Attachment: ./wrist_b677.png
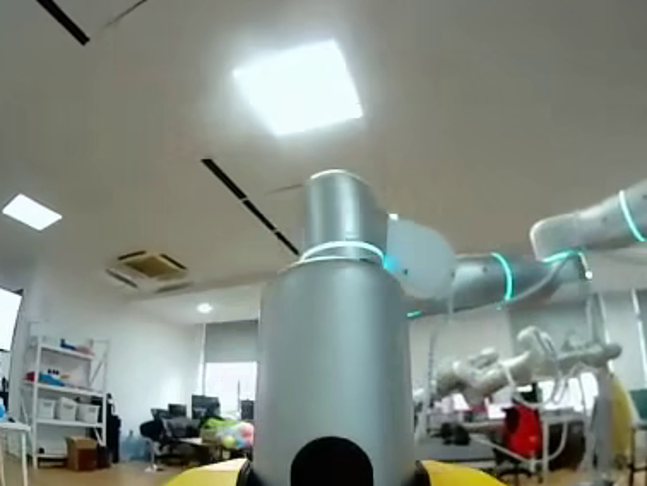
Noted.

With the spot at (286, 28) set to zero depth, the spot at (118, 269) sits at two hundred fifty-three centimetres.
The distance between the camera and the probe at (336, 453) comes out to seven centimetres.
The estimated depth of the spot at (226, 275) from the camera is four hundred forty-two centimetres.
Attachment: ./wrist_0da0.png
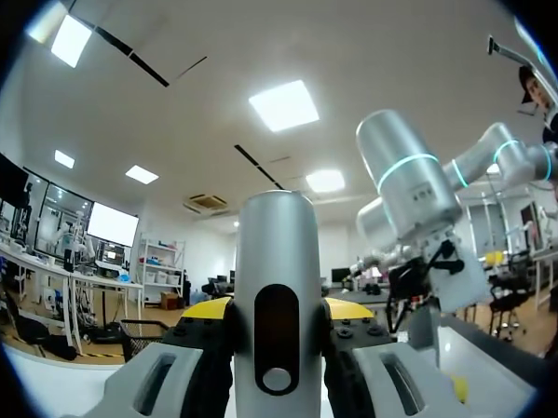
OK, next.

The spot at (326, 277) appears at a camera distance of four hundred fifty-six centimetres.
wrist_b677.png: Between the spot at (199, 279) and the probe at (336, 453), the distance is four hundred seventy-eight centimetres.
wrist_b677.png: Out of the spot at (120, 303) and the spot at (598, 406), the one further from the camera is the spot at (120, 303).
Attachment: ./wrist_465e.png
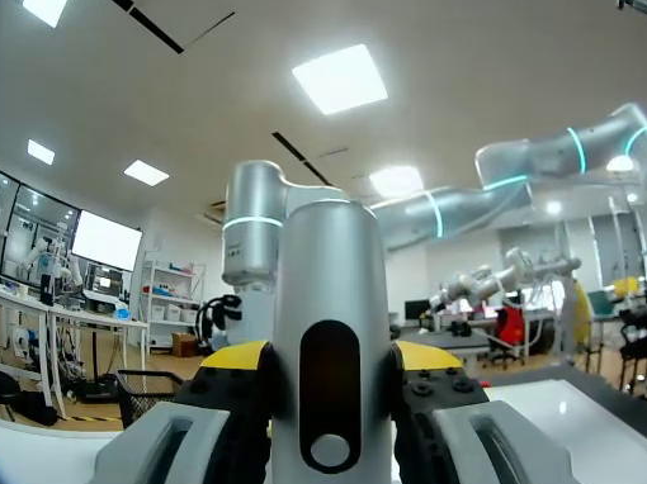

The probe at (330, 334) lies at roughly eight centimetres from the camera.
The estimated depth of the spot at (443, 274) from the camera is four hundred fifty centimetres.
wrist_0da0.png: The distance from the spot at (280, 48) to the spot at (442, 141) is two hundred fifty-one centimetres.
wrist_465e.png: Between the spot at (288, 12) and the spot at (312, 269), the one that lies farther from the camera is the spot at (288, 12).
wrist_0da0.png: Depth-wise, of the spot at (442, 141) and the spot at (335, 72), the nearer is the spot at (335, 72).
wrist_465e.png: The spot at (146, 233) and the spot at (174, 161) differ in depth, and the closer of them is the spot at (174, 161).
